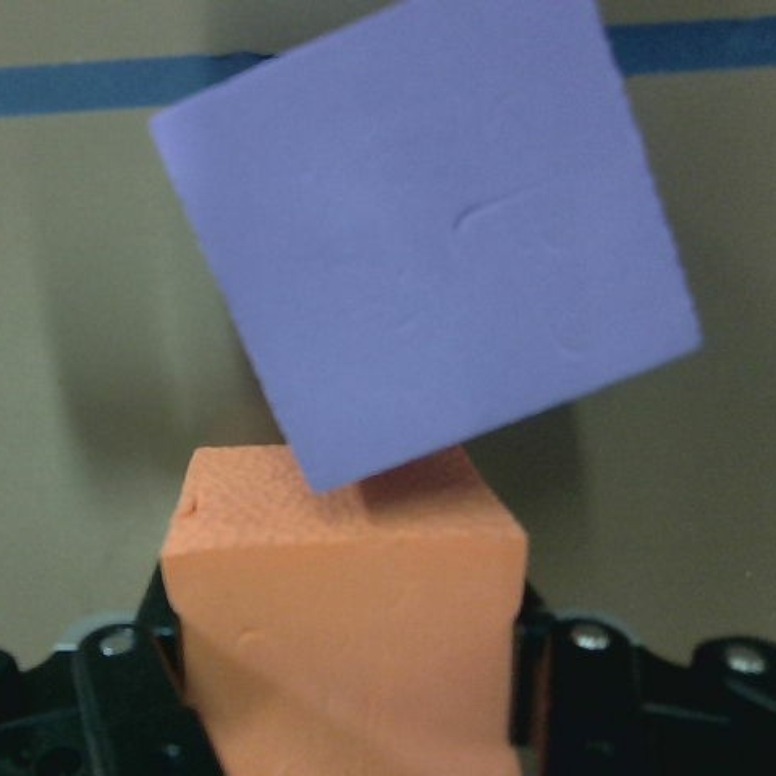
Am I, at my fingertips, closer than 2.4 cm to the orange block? Nope
